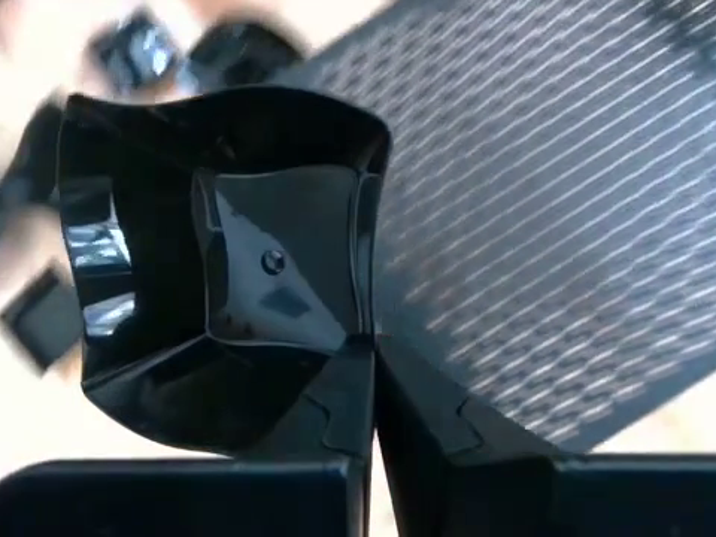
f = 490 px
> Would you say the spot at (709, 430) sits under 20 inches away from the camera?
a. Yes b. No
a.
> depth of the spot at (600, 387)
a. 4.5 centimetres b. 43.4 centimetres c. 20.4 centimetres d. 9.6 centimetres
c.
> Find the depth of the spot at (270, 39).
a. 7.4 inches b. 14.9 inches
b.
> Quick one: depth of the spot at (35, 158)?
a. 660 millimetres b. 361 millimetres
b.
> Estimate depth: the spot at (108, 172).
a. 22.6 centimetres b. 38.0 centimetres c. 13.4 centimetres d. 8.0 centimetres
c.
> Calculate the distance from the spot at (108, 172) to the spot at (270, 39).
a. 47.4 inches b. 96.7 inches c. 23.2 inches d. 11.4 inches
d.
